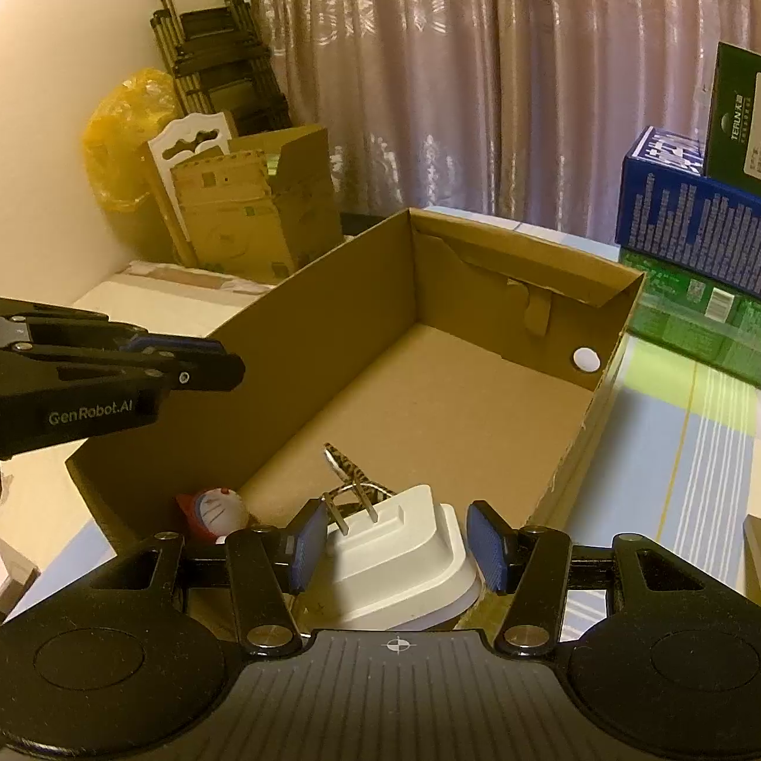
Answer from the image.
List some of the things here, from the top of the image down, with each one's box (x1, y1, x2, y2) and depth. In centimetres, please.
- yellow plastic bag: [81, 68, 183, 212]; 92.8 cm
- white wooden chair: [148, 112, 235, 267]; 105.6 cm
- open cardboard box: [172, 125, 343, 283]; 98.0 cm
- open cardboard box: [68, 210, 642, 551]; 39.9 cm

